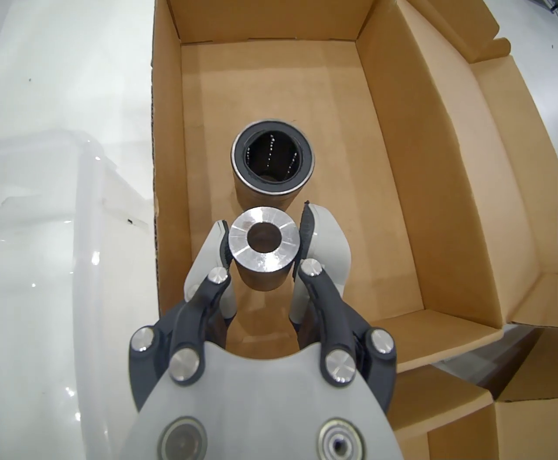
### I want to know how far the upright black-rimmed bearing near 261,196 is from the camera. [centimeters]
12.2 centimeters, roughly.

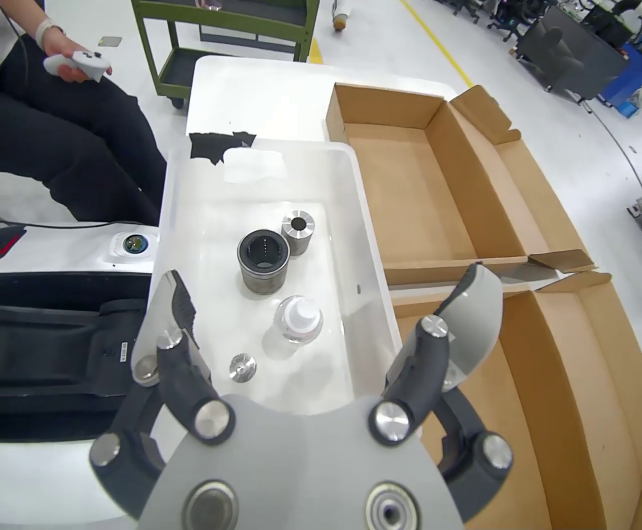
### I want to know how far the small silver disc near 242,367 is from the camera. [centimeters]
21.4 centimeters, roughly.

